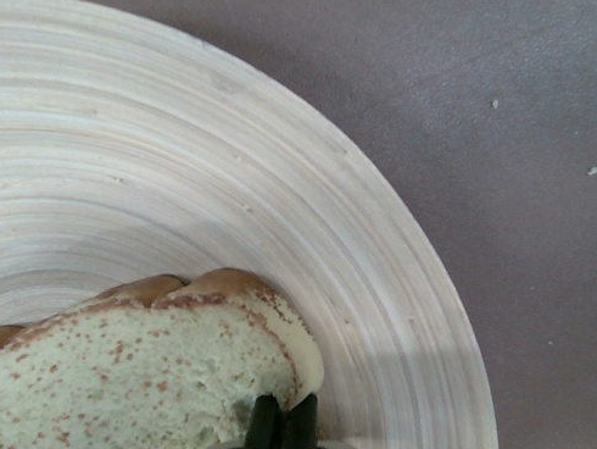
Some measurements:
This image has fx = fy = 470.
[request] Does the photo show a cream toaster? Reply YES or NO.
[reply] NO
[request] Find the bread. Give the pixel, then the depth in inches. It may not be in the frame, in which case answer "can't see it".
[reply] (109, 380), 6 in
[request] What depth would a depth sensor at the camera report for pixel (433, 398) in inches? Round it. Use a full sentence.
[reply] The depth of pixel (433, 398) is 6 in.
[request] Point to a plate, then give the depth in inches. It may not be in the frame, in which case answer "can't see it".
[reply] (167, 173), 6 in
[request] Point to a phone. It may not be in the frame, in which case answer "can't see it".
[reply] can't see it
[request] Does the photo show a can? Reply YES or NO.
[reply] NO
